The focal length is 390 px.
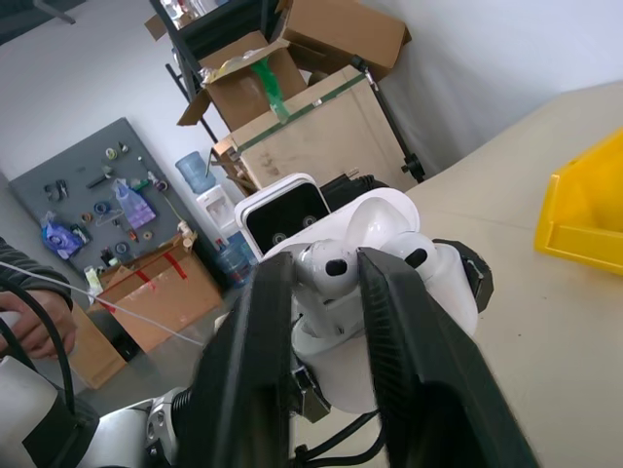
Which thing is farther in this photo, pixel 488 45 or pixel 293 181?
pixel 488 45

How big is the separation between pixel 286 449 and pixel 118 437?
0.881 ft

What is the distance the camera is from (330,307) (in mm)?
103

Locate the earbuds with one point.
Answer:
(327,271)

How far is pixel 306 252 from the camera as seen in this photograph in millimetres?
102

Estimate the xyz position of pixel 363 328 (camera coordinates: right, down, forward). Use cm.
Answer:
(1.6, 2.6, 10.8)

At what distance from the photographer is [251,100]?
37.88 inches

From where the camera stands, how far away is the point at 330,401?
0.115m

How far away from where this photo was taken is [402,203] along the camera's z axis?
0.137 meters

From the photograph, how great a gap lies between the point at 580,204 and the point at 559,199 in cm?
2.4

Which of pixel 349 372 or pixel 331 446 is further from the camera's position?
pixel 331 446

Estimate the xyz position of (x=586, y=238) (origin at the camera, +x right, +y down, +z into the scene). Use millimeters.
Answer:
(223, 3, 303)

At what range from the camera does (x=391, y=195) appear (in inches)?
5.47

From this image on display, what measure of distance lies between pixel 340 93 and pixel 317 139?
5.08 inches

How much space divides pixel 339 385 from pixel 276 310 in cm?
5.4

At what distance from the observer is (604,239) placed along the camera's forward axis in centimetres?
29.1

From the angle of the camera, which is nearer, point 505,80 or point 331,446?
point 331,446

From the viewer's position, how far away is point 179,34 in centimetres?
109.0
